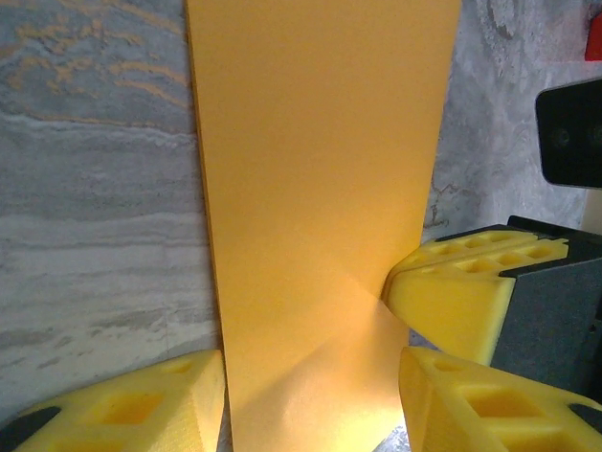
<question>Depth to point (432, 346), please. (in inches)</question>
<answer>Point (432, 346) sits about 7.6 inches away.</answer>
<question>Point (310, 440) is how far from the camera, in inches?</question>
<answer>Roughly 5.4 inches from the viewpoint.</answer>
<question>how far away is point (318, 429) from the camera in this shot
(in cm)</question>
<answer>I'd estimate 13.8 centimeters.</answer>
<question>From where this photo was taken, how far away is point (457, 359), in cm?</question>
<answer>Its depth is about 8.0 centimeters.</answer>
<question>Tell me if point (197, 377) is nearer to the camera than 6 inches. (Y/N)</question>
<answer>Y</answer>
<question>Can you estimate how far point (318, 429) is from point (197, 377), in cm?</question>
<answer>Just about 8.3 centimeters.</answer>
